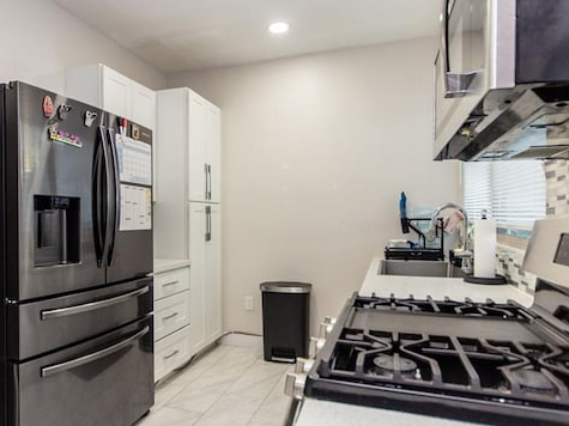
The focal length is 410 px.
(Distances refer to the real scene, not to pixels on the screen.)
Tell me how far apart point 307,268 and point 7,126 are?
8.42 ft

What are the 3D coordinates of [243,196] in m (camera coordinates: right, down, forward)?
(-0.38, -0.15, 3.70)

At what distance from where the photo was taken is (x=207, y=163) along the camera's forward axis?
3384mm

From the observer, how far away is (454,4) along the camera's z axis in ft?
3.25

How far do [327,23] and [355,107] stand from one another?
74cm

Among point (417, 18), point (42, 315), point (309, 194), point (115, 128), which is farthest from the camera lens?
point (309, 194)

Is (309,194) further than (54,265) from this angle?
Yes

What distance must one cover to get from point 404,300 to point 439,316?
0.19 meters

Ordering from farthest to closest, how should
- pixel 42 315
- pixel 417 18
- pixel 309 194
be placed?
pixel 309 194
pixel 417 18
pixel 42 315

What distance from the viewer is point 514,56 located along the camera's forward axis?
63 centimetres

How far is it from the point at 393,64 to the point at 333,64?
48 centimetres

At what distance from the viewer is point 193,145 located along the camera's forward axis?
10.3 feet

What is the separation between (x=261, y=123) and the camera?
3655 millimetres

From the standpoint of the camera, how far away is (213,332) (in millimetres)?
3472

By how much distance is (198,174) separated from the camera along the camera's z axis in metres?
3.22

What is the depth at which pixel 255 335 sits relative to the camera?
3660 millimetres

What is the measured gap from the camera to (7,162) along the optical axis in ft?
4.89

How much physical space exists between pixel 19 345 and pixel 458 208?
223cm

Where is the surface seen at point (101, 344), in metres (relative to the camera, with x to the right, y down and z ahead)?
(-0.87, 0.62, 1.84)

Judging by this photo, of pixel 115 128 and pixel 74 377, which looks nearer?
pixel 74 377

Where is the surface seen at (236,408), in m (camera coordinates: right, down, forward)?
(-0.30, 1.21, 2.47)

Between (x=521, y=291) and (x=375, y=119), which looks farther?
(x=375, y=119)

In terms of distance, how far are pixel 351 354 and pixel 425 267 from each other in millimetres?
1822
